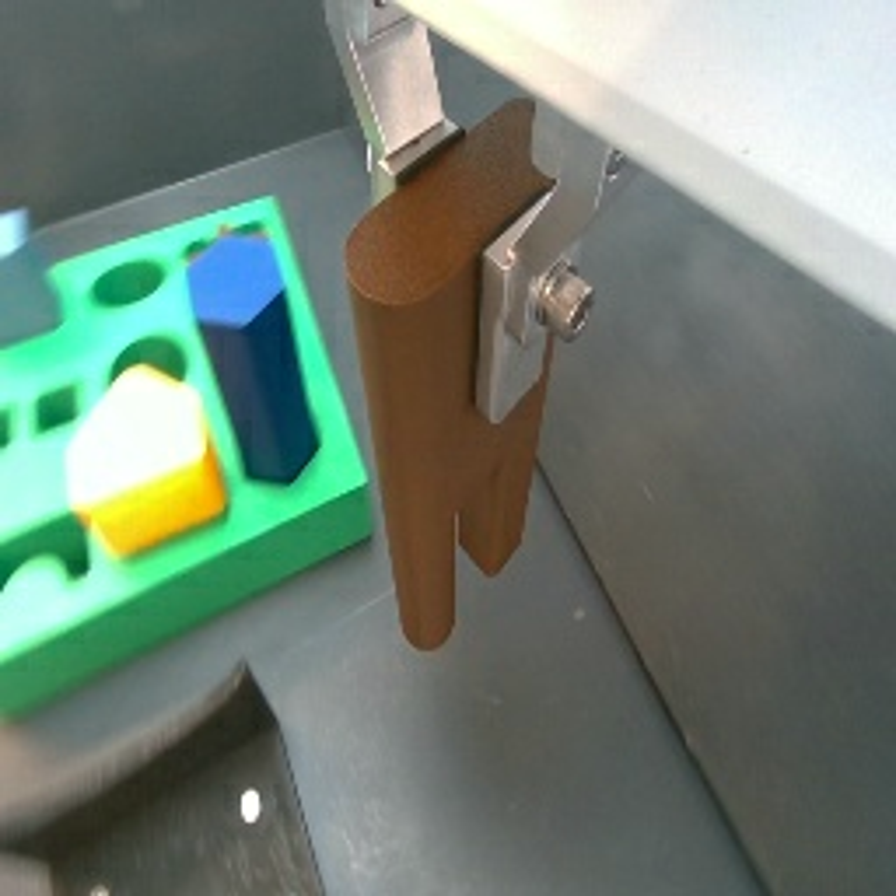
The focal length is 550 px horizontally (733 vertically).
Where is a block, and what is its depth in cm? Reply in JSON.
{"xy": [239, 295], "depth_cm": 25.4}
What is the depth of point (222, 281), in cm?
25.8
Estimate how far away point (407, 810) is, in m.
0.297
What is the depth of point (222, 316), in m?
0.249
